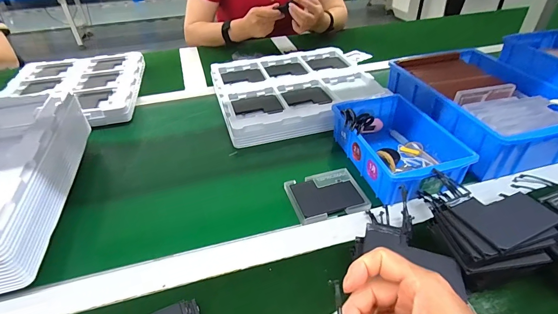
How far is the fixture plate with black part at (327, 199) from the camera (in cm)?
46.1
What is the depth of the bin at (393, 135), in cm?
50.2
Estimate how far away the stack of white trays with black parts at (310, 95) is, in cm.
67.7
